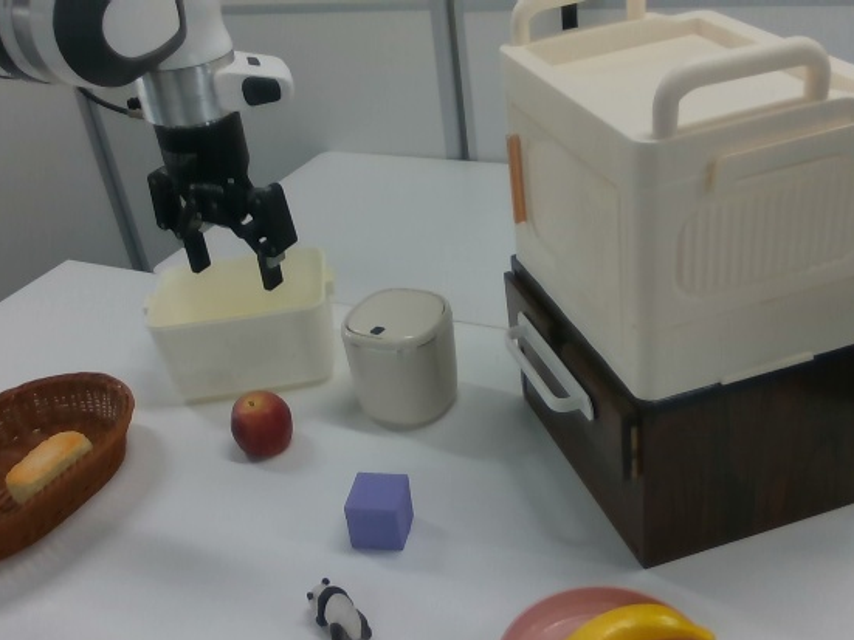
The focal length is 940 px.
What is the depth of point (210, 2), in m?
0.750
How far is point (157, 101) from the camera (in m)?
0.775
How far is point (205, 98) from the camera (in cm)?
77.6
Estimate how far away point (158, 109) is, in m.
0.779
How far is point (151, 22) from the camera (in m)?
0.691
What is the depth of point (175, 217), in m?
0.917
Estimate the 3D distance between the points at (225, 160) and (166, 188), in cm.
10.2
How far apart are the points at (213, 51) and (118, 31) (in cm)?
10.6
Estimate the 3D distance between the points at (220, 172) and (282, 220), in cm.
6.8
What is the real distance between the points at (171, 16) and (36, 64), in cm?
10.4
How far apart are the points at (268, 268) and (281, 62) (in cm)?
18.4
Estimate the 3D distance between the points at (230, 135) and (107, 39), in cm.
15.9
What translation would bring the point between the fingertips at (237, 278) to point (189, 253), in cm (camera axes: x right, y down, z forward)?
-4.7, -2.4, -0.1
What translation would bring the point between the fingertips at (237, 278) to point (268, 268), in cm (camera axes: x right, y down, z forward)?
3.7, -0.5, -4.1
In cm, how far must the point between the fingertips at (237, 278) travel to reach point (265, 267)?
5.6
